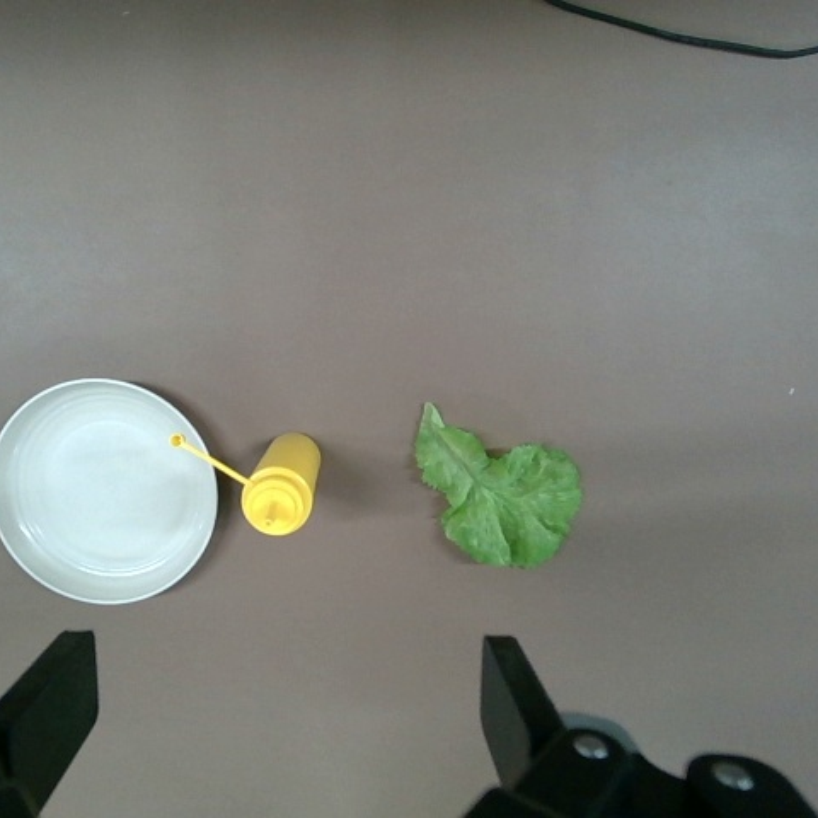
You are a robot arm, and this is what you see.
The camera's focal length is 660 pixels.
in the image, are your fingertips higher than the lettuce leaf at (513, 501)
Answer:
No
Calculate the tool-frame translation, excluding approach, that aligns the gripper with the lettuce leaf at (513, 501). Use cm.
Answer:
Right 16.5 cm / down 6.4 cm
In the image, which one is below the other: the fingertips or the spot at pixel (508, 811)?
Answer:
The spot at pixel (508, 811)
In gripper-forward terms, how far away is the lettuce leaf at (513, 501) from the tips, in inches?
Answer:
15.6 in
